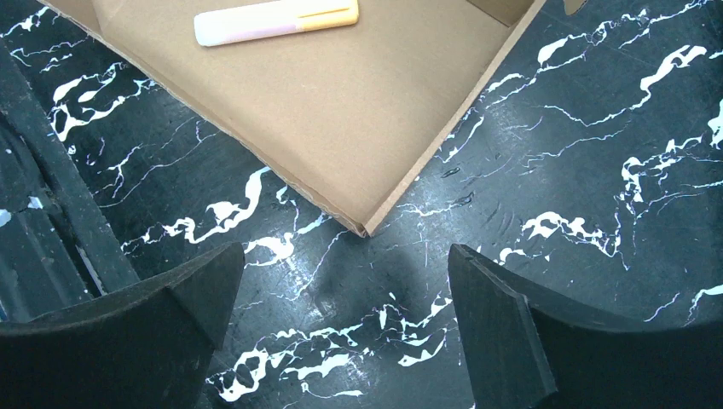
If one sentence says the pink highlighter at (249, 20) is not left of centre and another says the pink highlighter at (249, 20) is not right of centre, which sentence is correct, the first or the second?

the second

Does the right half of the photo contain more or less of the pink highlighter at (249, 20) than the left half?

less

